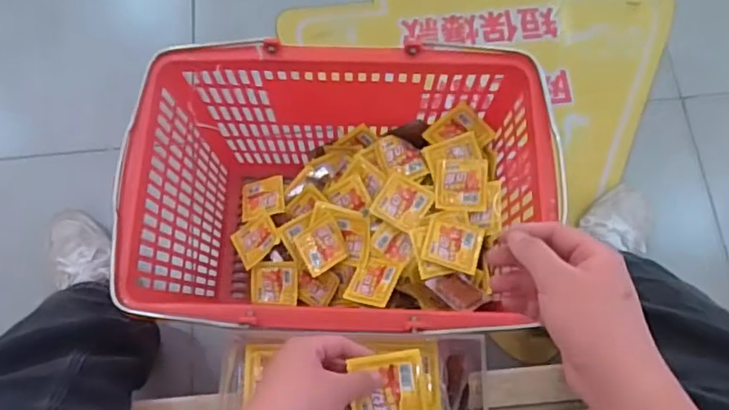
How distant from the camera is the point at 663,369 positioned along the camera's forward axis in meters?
0.335

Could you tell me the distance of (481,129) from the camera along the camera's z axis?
0.769m

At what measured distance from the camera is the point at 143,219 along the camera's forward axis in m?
0.647

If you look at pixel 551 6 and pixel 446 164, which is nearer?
pixel 446 164

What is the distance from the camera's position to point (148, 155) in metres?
0.658

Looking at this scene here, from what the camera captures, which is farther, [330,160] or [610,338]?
[330,160]

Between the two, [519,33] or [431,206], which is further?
[519,33]

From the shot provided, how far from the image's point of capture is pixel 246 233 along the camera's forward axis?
0.854m

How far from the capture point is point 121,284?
605 millimetres

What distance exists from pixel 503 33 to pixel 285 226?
0.507 meters

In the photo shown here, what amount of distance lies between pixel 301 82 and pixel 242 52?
0.275 ft

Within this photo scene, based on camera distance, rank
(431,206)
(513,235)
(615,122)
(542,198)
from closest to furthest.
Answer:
(513,235) → (542,198) → (431,206) → (615,122)

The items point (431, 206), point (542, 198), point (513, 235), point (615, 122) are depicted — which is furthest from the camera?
point (615, 122)

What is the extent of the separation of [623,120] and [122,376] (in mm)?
829

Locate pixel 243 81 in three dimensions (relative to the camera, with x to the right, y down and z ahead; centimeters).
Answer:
(-15.4, -15.7, 72.8)

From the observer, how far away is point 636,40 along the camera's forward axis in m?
0.972

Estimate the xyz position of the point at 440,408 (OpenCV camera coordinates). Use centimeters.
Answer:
(7.9, 21.1, 59.3)

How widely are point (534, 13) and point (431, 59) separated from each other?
407 millimetres

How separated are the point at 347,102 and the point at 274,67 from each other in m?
0.111

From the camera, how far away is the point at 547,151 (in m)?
0.643

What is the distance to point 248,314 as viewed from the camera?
22.55 inches

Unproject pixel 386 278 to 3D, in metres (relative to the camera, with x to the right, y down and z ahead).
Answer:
(0.028, 0.096, 0.746)

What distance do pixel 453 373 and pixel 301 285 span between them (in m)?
0.298
